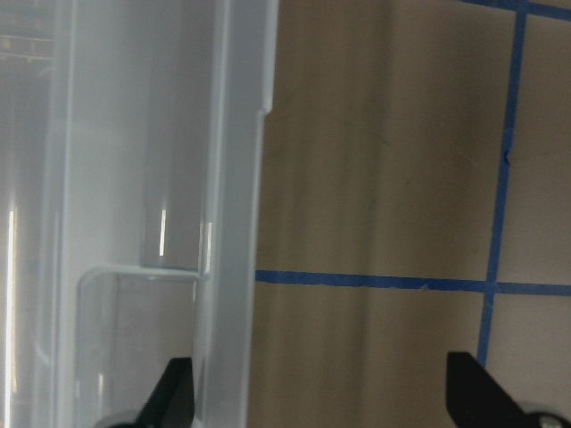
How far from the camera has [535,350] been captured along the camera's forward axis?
365 mm

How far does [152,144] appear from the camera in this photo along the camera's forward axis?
300mm

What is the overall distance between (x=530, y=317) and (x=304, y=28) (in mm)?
311

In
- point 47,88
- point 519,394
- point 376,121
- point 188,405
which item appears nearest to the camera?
point 188,405

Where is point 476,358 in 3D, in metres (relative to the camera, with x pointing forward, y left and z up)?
(0.357, -0.161, -0.128)

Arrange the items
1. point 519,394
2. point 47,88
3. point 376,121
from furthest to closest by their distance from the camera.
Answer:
point 519,394 > point 376,121 > point 47,88

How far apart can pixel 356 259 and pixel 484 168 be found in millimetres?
133

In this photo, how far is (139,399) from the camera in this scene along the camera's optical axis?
1.026 feet

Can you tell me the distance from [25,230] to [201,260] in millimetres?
121

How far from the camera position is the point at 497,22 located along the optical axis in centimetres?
33.7

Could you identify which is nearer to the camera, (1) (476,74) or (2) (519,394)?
(1) (476,74)

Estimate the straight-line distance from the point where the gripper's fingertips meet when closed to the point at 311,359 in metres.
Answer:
0.185

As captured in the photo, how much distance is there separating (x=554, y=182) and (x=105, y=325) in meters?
0.384

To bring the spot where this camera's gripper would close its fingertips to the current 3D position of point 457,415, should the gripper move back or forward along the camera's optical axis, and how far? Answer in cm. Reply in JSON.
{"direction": "back", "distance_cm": 2.2}

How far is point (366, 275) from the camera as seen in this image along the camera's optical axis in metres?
0.336

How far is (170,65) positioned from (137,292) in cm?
16.8

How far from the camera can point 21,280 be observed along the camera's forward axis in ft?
0.937

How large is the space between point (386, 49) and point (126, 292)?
0.273m

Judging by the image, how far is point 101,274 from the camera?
0.300 m

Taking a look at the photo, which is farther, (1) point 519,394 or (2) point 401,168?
(1) point 519,394

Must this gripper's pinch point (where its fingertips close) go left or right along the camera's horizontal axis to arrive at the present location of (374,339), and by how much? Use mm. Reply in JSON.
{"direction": "right", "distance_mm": 58}

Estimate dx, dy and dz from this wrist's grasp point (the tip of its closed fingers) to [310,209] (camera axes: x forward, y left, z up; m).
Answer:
(0.165, -0.004, 0.062)

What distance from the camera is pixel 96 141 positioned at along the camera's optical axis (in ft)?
0.951

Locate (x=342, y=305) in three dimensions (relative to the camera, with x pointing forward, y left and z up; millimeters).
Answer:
(334, -42, -77)

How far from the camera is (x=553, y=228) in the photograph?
0.358 m

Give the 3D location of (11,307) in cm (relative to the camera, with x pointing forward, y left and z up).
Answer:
(28.6, 19.5, -6.7)
